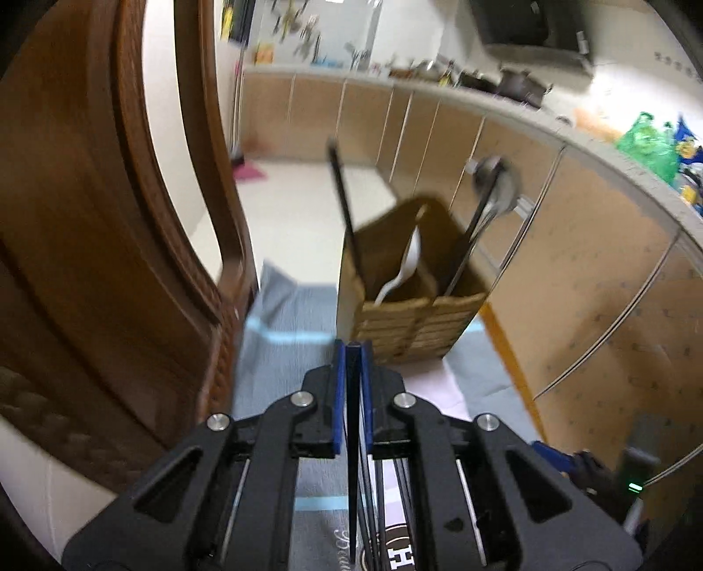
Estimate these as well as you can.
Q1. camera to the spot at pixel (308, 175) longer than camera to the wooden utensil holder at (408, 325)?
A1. yes

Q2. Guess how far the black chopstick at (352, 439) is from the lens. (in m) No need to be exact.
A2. It's roughly 0.12 m from the lens.

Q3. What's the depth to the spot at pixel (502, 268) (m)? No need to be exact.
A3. Depth: 0.79 m.

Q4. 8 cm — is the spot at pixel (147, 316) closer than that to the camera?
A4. no

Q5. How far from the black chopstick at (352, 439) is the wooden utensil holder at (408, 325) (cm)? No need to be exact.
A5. Somewhere around 16 cm.

